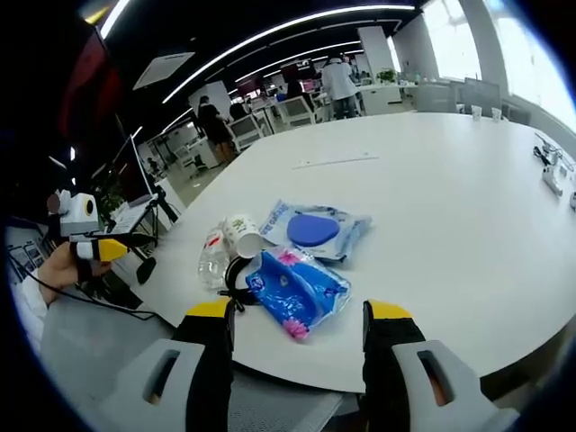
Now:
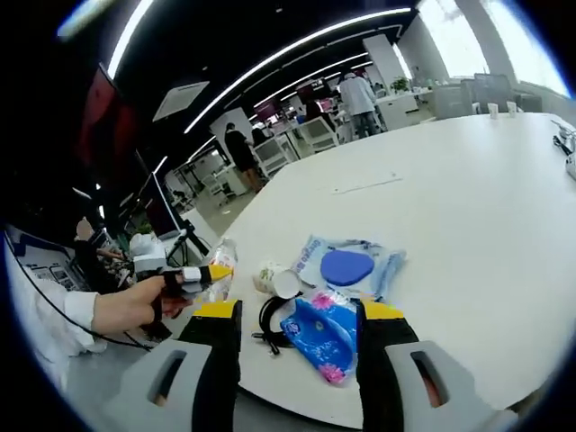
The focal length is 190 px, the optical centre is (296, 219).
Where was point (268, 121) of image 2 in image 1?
[248, 96]
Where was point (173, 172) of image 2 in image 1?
[146, 143]
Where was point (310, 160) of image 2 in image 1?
[285, 135]
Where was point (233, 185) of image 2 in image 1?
[205, 158]
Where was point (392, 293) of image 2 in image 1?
[356, 254]
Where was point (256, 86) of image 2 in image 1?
[241, 61]
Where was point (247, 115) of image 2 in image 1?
[228, 89]
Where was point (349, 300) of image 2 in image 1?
[313, 258]
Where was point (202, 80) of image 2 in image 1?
[187, 51]
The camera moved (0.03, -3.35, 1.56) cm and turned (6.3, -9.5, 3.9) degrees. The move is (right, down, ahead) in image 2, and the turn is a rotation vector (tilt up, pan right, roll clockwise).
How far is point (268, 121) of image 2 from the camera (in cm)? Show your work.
Match in image 1: (248, 96)
Lens distortion: too large to triangulate
Depth by eye ~ 341.1 cm
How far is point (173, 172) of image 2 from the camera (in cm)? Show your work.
Match in image 1: (146, 143)
Lens distortion: too large to triangulate
Depth by eye ~ 456.0 cm
